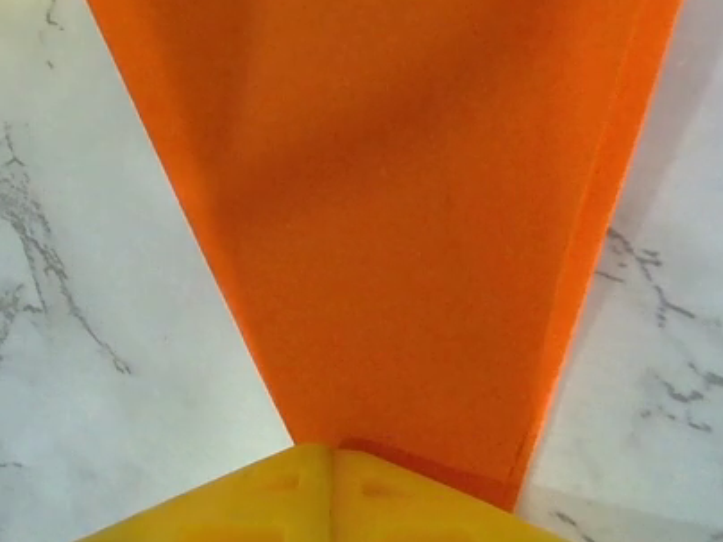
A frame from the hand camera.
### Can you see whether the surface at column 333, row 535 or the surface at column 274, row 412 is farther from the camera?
the surface at column 274, row 412

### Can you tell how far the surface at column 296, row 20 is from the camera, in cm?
~8.5 cm

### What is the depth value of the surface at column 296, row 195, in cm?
~9.0 cm

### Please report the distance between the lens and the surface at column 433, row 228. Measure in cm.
~8.1 cm

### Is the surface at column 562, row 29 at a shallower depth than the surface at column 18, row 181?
yep

